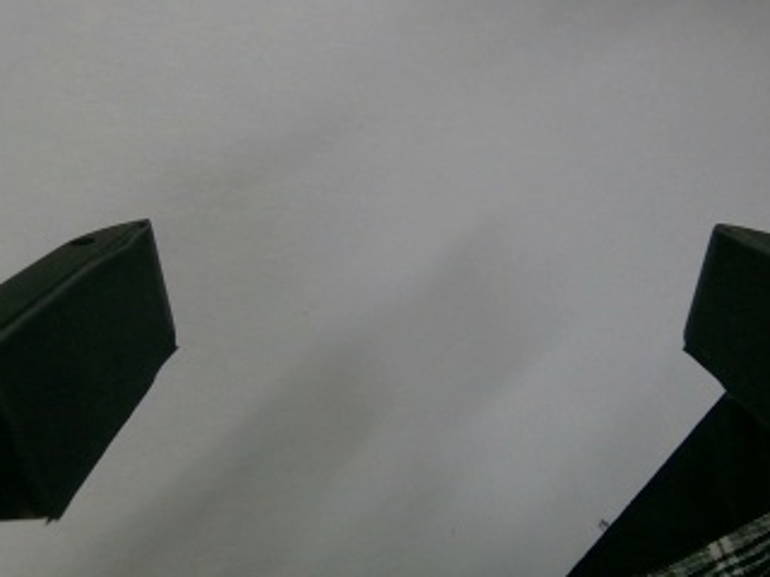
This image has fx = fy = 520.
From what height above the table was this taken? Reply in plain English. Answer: It's 0.149 m up.
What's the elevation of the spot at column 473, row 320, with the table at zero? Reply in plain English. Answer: It's 0.000 m up.
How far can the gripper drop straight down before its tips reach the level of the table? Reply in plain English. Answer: I'd estimate 0.054 m.
